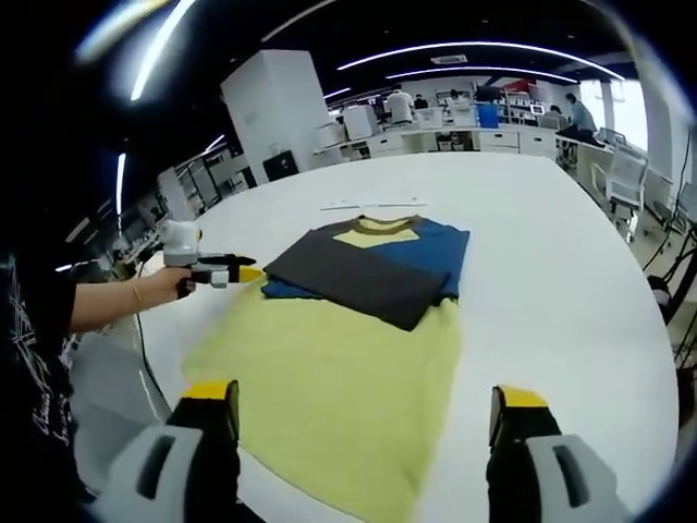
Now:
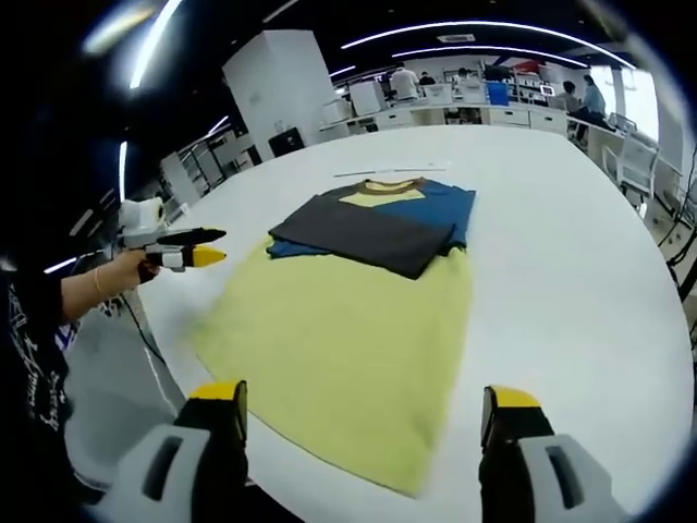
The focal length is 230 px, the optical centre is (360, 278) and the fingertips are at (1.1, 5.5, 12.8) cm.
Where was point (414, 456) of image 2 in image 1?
[398, 496]
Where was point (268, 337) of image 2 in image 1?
[261, 379]
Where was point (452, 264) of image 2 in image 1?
[443, 315]
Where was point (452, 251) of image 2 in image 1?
[444, 301]
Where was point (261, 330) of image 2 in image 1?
[255, 372]
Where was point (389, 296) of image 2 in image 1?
[382, 349]
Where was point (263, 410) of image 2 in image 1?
[260, 451]
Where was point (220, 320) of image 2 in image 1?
[215, 359]
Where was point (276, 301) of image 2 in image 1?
[269, 344]
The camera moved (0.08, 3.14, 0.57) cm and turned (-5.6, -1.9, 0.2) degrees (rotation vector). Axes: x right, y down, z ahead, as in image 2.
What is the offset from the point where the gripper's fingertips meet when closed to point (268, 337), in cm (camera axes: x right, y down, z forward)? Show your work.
In image 1: (261, 379)
Lens distortion: too large to triangulate
Depth by eye ≈ 23.4 cm
Right of the camera ≈ -10.2 cm
Down from the camera ≈ 6.5 cm
From the fingertips = (right, down, depth) - fingertips = (-10.2, 6.5, 23.4) - (1.1, 5.5, 12.8) = (-11.3, 1.0, 10.6) cm
Would the fingertips close on that exact spot? no
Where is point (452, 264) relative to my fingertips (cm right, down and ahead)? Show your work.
In image 1: (443, 315)
Lens distortion: too large to triangulate
Depth by eye ≈ 23.2 cm
Right of the camera ≈ 9.9 cm
Down from the camera ≈ -1.6 cm
From the fingertips = (right, down, depth) - fingertips = (9.9, -1.6, 23.2) - (1.1, 5.5, 12.8) = (8.8, -7.1, 10.4) cm
Would the fingertips close on that exact spot? no
